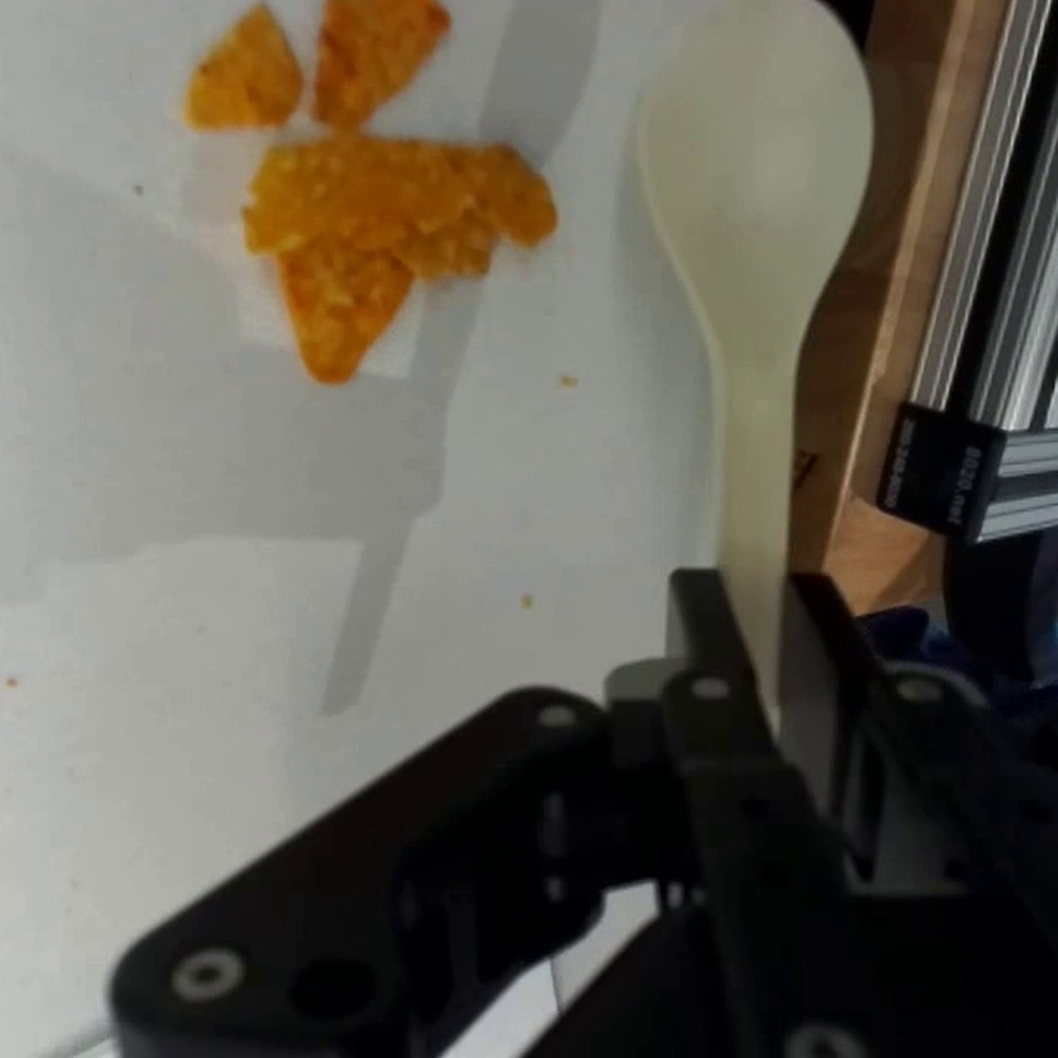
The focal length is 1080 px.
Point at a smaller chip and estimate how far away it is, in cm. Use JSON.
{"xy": [344, 284], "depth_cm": 16.6}
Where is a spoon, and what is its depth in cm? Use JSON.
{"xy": [756, 119], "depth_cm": 17.3}
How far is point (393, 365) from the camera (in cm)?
17.7
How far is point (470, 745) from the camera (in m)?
0.11
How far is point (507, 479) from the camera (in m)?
0.20
